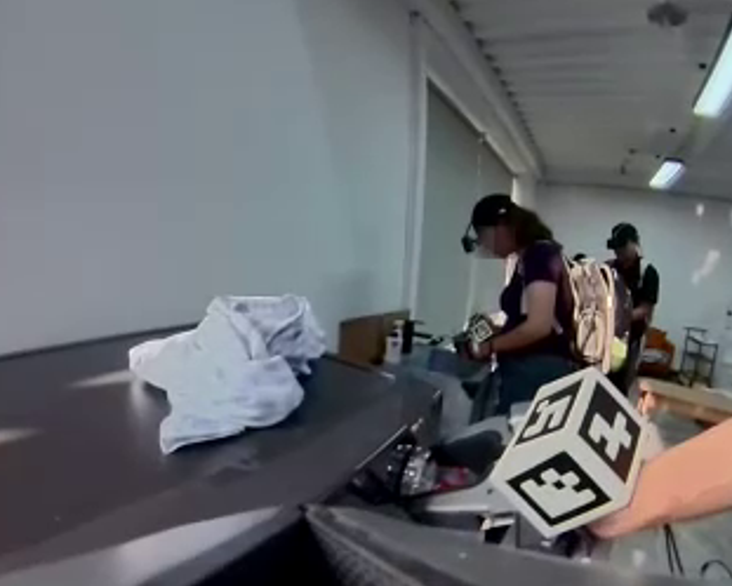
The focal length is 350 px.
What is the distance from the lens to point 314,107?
120.6 centimetres

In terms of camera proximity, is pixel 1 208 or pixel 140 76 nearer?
pixel 1 208

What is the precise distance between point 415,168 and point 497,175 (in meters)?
2.35

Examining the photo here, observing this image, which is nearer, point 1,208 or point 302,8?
point 1,208

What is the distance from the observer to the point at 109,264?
69.3 cm

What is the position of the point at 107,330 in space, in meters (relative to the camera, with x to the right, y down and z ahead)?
(-0.605, 0.079, 0.697)

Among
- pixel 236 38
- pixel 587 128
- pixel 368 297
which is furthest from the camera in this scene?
pixel 587 128

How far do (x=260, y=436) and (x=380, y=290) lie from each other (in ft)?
4.83

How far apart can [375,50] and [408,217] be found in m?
0.82

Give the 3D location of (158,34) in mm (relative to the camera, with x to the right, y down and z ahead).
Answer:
(-487, -673, 707)

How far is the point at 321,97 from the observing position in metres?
1.23

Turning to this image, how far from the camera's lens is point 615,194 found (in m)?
4.07

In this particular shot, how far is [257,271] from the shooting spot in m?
1.08

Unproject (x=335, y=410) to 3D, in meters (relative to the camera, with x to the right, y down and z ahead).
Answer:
(-0.029, 0.118, 0.342)

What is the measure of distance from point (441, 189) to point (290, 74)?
1.67 m

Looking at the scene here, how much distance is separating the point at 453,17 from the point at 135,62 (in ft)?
6.62

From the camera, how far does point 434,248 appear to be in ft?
8.37

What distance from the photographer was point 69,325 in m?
0.62

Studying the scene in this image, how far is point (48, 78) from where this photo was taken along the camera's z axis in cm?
51.7

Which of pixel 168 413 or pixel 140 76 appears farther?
pixel 140 76

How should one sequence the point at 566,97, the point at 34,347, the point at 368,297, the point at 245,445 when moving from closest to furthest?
the point at 245,445 → the point at 34,347 → the point at 368,297 → the point at 566,97

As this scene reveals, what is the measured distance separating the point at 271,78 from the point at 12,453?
1179mm

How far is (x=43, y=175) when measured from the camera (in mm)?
548
